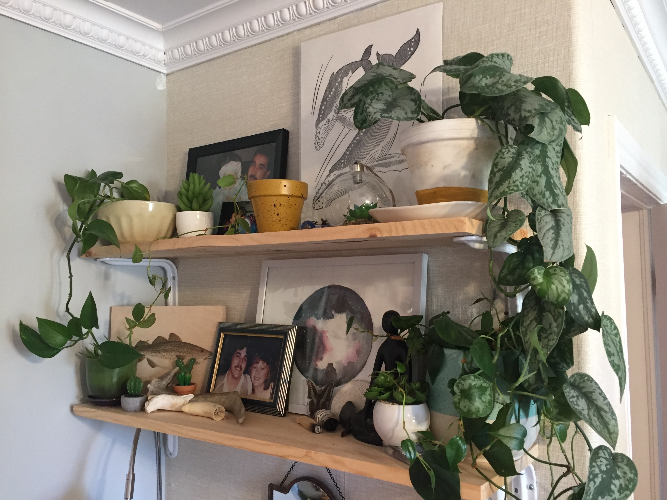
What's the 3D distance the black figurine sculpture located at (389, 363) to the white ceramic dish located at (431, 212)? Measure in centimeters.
29.6 centimeters
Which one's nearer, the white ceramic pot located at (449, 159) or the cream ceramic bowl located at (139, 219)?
The white ceramic pot
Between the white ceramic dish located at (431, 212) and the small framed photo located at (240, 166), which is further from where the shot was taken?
The small framed photo
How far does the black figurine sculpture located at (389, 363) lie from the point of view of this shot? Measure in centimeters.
131.9 centimeters
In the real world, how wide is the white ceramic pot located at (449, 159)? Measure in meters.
0.153 meters
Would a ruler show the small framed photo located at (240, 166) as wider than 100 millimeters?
Yes
